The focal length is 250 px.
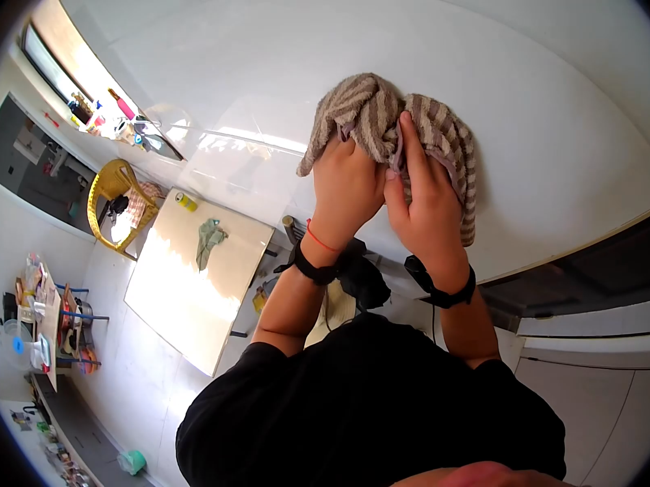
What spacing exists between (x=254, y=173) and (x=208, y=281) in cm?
58.3

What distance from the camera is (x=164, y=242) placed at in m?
1.208

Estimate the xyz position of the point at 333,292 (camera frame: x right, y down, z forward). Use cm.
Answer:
(3.5, 20.6, 104.5)

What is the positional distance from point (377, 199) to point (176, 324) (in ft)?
4.171

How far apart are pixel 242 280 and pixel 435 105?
108.0 cm

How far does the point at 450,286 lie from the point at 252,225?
1040 mm

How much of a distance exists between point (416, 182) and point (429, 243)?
6.6 centimetres

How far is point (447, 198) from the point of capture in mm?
230

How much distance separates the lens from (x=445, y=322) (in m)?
0.348

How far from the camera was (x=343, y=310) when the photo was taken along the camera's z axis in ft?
3.533

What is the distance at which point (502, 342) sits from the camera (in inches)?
50.58

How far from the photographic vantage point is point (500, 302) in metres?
1.244

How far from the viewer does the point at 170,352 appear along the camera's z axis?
152.8 cm

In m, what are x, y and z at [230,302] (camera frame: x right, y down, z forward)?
(-0.439, 0.274, 1.079)

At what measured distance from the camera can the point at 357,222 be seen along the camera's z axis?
0.286 metres

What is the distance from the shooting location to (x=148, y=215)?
57.14 inches

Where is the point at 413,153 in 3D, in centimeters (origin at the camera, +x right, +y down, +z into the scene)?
(8.3, -8.5, 21.3)

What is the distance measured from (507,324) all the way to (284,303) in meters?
1.669
